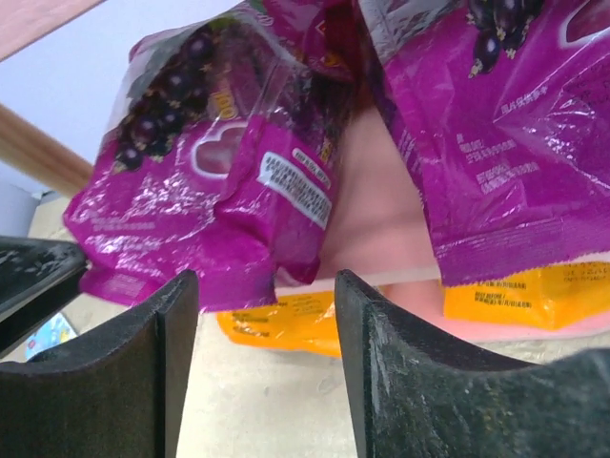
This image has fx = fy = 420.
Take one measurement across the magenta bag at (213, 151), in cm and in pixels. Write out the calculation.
True size ≈ 11.6 cm
Edges: (109, 130), (335, 176)
Apparent size = √((335 - 109)² + (176 - 130)²) = 231 px
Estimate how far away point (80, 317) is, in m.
0.56
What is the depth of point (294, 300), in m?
0.34
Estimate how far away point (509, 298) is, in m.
0.25
